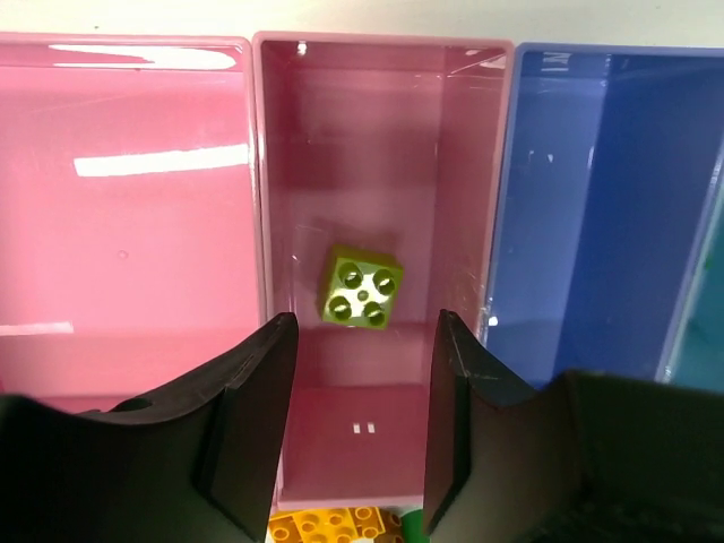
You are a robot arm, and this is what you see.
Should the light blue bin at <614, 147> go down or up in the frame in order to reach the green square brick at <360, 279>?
Down
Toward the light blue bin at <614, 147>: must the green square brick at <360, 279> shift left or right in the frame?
Right
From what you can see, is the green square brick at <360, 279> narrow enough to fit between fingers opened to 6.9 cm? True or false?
True
